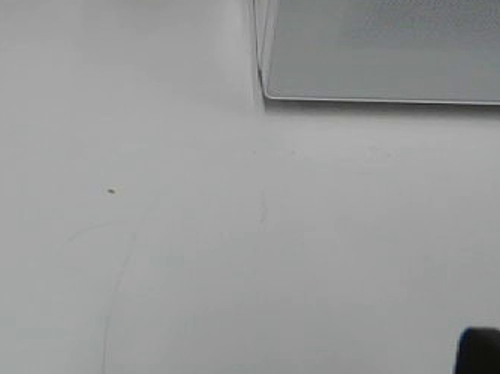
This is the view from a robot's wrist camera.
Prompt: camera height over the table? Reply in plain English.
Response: The camera is at 364 mm.

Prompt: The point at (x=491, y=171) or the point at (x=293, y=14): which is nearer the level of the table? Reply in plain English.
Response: The point at (x=491, y=171) is lower.

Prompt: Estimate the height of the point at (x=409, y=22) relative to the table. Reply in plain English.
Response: Its height is 84 mm.

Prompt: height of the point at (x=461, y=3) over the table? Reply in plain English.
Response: Its height is 98 mm.

